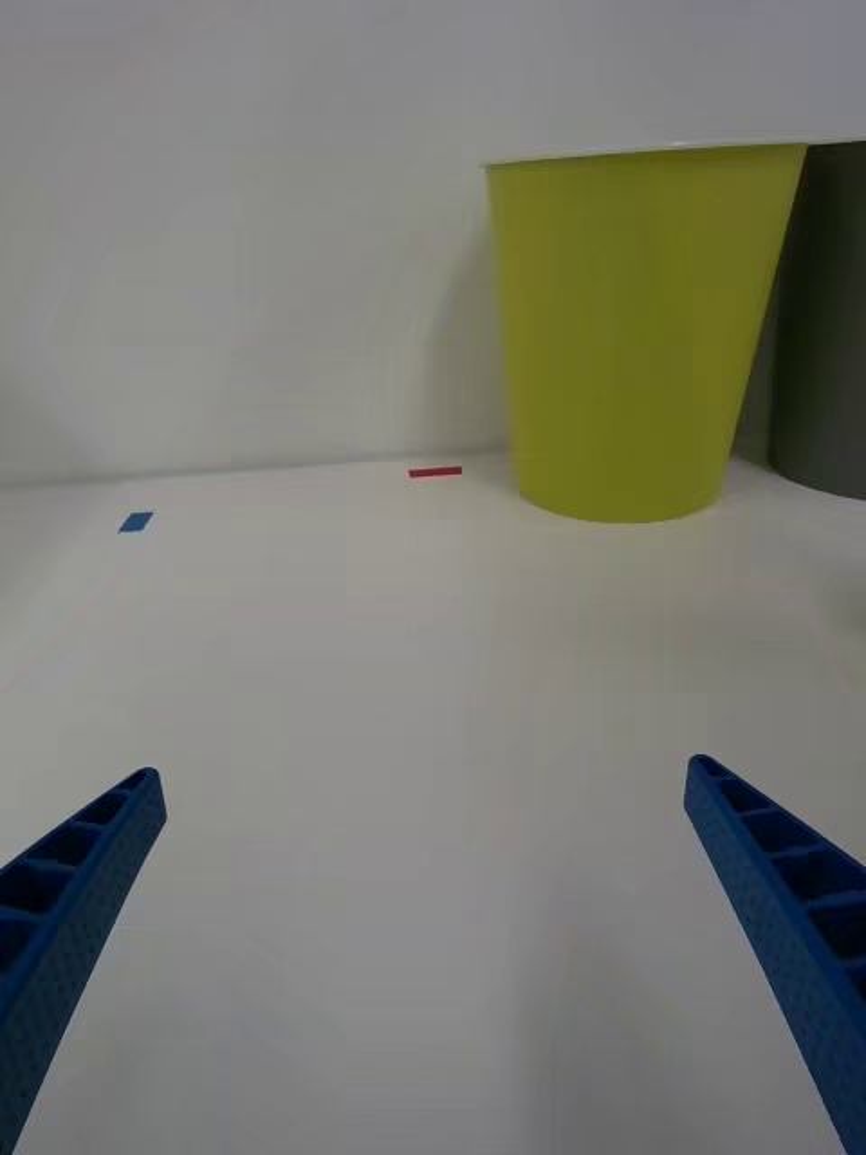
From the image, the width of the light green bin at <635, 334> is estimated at 17 centimetres.
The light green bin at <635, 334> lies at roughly 44 centimetres from the camera.
